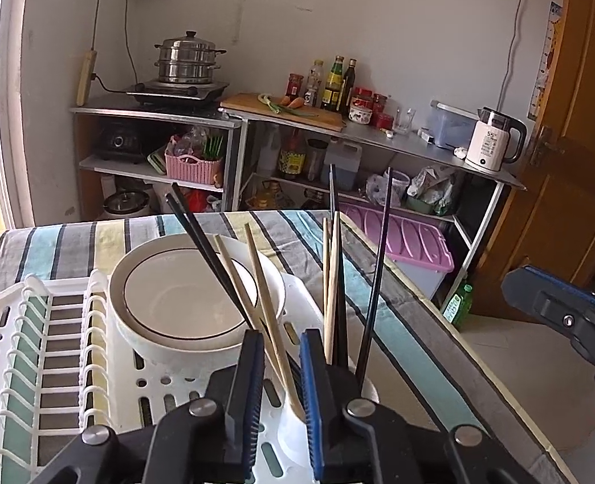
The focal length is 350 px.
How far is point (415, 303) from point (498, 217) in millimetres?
1187

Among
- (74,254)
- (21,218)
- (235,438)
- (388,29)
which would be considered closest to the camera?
(235,438)

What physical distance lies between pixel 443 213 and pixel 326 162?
60.8 centimetres

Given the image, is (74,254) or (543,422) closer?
(74,254)

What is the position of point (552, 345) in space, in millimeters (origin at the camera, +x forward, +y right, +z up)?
(1502, 1421, -559)

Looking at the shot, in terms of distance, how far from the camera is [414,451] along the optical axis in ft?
0.22

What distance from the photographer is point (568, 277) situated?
57.56 inches

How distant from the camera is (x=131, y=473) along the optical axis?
60 millimetres

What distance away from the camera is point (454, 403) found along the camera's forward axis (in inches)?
12.49

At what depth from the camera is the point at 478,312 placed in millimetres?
1601

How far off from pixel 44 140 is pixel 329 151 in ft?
3.93

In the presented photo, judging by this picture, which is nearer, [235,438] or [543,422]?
[235,438]

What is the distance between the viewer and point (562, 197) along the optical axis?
125.1cm

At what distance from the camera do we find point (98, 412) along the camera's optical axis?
0.23 meters

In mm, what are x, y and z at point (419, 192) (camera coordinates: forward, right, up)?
(1540, 561, 229)

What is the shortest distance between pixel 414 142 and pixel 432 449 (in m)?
1.39

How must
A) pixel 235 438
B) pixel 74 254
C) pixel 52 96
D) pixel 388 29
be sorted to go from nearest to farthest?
pixel 235 438, pixel 74 254, pixel 52 96, pixel 388 29

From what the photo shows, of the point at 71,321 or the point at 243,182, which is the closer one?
the point at 71,321

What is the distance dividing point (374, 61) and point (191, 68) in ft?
2.63

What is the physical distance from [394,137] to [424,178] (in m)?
0.28

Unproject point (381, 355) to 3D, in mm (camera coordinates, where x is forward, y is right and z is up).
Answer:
(366, 94, -125)

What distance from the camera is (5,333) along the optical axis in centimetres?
25.9

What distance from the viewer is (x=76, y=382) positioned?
249 millimetres
